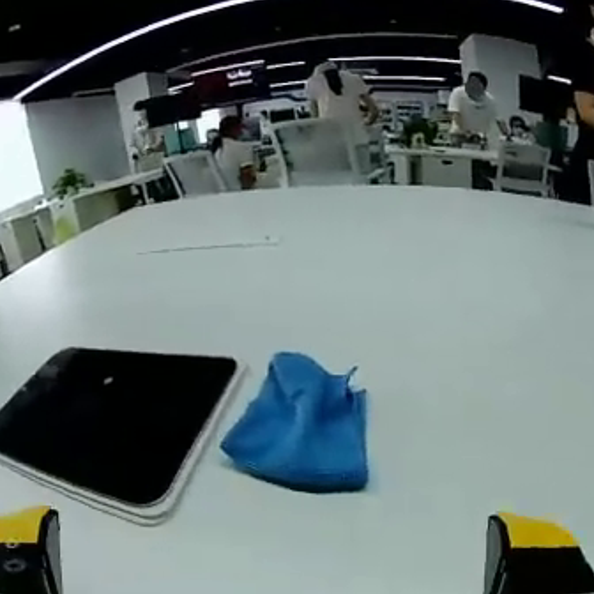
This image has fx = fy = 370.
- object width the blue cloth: 80 millimeters
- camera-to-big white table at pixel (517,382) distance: 247 millimeters
